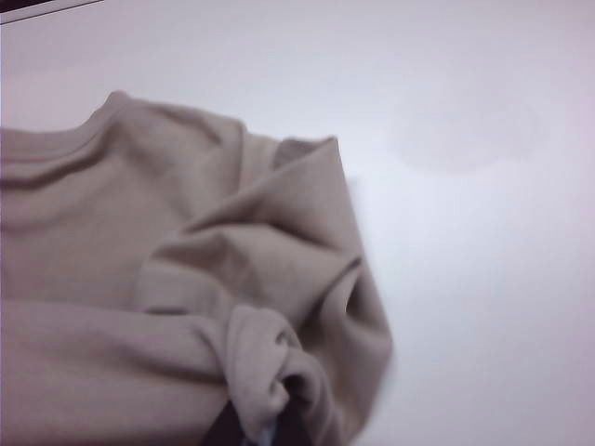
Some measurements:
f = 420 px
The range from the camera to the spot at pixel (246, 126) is 31.1 cm.
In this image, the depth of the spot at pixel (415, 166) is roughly 27.0 cm.
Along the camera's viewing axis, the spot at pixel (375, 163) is 27.8 cm out.
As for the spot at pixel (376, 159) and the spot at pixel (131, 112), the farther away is the spot at pixel (131, 112).
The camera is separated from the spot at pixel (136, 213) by 30.6 cm.
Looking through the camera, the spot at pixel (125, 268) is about 28.8 cm away.
